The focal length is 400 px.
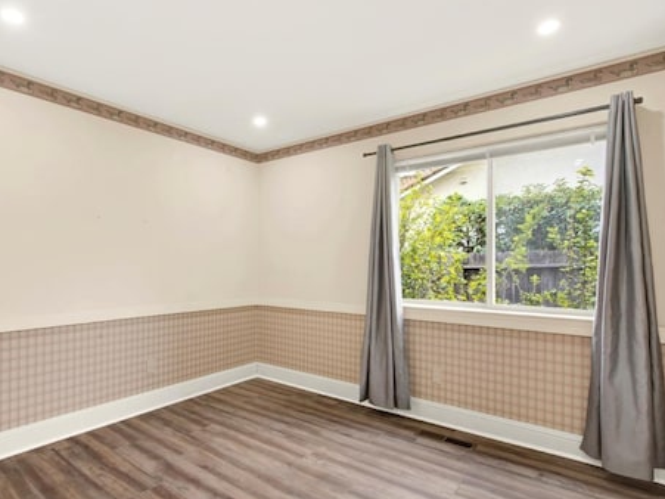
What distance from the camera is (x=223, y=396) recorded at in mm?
3645

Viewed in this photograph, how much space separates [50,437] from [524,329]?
3465 mm

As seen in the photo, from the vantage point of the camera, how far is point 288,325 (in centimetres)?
420

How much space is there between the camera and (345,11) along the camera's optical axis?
6.84 feet

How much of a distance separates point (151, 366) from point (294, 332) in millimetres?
1476

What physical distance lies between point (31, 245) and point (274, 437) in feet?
7.26

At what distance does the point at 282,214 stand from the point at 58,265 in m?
2.24

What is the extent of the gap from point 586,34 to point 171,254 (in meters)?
3.29

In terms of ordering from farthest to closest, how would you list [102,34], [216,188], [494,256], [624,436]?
[216,188], [494,256], [624,436], [102,34]

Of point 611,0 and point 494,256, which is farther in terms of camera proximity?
point 494,256

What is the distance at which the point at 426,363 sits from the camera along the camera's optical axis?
3.37 m

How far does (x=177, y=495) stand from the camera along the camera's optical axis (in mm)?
2078

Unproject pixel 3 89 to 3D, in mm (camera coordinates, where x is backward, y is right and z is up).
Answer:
(-2396, -2181, 1064)

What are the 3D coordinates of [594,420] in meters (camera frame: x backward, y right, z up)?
(-2.66, 1.61, -1.06)

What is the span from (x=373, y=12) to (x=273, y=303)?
118 inches

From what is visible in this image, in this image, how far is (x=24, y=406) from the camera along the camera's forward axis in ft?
7.98

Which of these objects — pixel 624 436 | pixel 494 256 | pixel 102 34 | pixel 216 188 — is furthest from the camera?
pixel 216 188

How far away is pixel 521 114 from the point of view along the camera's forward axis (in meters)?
3.06

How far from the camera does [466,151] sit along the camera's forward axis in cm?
332

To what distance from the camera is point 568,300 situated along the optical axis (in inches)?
117

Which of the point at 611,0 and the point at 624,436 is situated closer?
the point at 611,0

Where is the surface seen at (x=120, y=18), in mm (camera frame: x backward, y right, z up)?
(-1999, -1125, 1218)

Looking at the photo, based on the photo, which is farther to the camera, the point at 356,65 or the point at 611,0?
the point at 356,65
